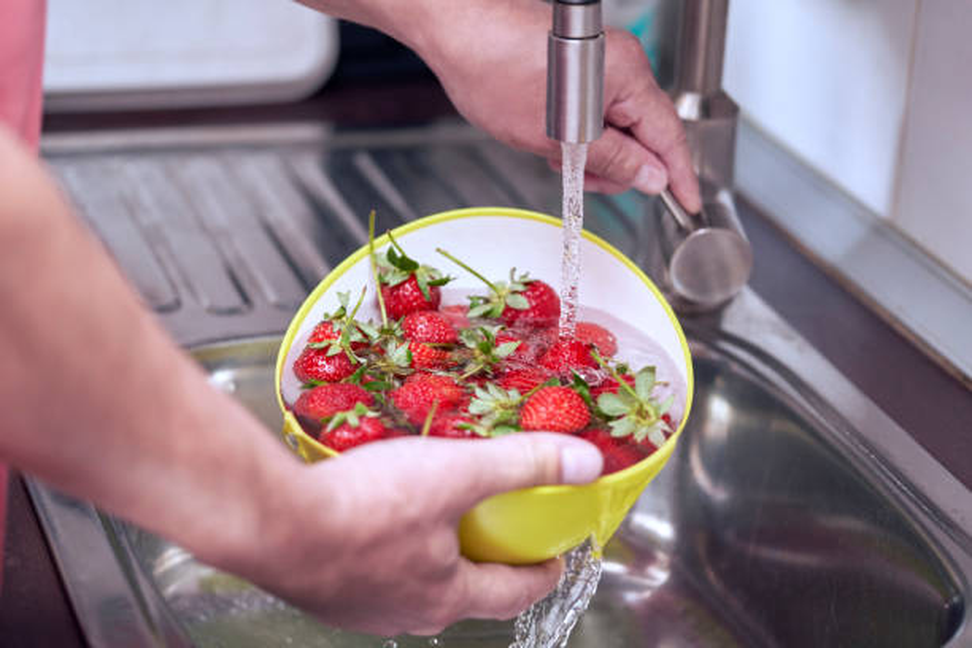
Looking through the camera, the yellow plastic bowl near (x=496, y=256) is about 84.6 centimeters away.
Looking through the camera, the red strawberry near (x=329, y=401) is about 72.5 centimeters away.
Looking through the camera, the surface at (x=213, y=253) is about 106.4 centimeters away.
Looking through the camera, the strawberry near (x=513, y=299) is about 79.9 centimeters away.
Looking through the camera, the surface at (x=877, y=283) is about 95.8 centimeters away.
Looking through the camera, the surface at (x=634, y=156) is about 87.4 centimeters away.
